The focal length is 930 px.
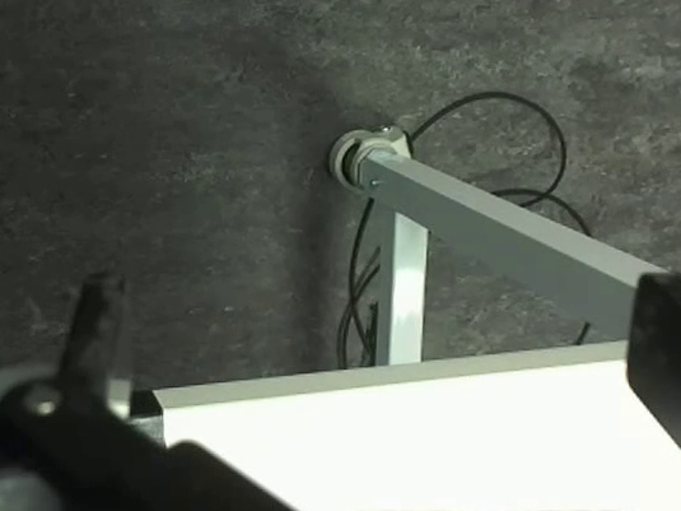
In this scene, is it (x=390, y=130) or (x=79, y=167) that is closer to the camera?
(x=79, y=167)

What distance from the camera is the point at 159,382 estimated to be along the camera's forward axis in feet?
4.381

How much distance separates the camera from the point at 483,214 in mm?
960

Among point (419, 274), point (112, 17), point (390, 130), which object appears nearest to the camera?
point (112, 17)

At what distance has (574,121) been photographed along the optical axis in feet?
4.734

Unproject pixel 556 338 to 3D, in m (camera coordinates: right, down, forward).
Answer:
(0.328, 0.125, 1.531)

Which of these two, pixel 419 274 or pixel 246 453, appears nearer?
pixel 246 453

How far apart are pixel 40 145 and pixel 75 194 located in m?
0.081

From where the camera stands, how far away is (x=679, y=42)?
1464mm

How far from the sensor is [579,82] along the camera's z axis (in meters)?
1.426

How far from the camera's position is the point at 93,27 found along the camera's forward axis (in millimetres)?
1148

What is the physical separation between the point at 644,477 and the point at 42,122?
33.29 inches

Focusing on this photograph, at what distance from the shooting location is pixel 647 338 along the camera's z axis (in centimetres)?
16.5

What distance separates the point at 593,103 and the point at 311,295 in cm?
50.7

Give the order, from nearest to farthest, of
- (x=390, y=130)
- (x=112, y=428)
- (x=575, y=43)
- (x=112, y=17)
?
(x=112, y=428) < (x=112, y=17) < (x=390, y=130) < (x=575, y=43)

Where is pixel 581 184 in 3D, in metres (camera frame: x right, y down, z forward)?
(0.357, -0.111, 1.480)

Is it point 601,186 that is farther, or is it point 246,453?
point 601,186

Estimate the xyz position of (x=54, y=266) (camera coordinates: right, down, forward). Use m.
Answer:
(-0.386, 0.017, 1.227)

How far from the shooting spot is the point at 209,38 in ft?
3.959

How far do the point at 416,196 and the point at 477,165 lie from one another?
330 millimetres

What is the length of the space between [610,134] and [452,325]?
1.220 feet

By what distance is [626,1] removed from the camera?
1411mm

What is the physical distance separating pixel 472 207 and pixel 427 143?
38.9cm
